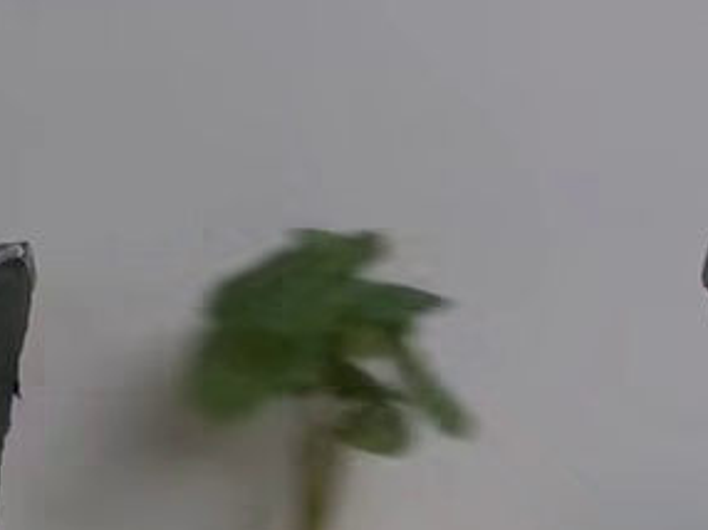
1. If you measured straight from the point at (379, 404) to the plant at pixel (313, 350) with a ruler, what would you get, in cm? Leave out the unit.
5.8
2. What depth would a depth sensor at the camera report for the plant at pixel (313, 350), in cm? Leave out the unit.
52.9
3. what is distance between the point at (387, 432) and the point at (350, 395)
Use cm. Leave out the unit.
3.4
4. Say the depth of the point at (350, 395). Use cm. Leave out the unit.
57.4
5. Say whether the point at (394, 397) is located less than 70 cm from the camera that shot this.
yes
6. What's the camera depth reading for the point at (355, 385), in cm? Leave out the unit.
56.6
